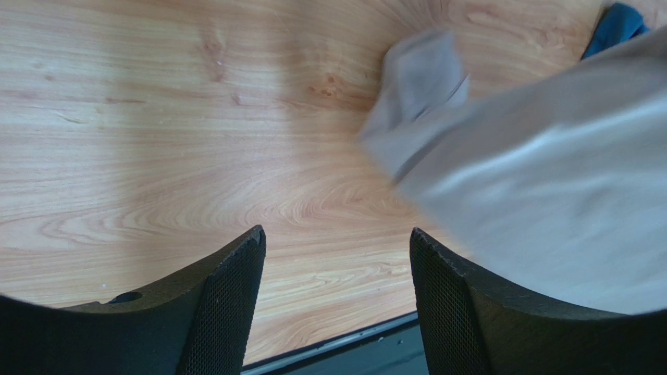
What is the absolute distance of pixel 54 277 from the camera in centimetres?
22.2

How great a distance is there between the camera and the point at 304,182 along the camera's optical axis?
0.968 feet

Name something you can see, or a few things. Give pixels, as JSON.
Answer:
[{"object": "beige t-shirt", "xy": [548, 195]}]

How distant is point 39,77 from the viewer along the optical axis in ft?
0.604

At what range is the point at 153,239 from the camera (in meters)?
0.247

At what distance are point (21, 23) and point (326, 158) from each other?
0.206 metres

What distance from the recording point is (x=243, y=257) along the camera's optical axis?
11.4cm

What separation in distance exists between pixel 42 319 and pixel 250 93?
0.224 meters

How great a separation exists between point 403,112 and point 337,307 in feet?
0.723

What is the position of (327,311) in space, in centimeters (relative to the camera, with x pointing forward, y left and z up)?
(37.1, 1.2, -13.2)

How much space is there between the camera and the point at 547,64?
0.415m

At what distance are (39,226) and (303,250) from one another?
19.4 cm

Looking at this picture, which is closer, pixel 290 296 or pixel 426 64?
pixel 426 64

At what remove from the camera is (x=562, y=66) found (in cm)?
43.4

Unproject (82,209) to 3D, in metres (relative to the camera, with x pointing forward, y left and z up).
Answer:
(0.216, 0.166, -0.012)

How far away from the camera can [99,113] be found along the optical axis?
0.666ft

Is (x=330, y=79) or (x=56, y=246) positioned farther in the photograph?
(x=330, y=79)

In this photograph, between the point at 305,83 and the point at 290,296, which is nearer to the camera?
the point at 305,83
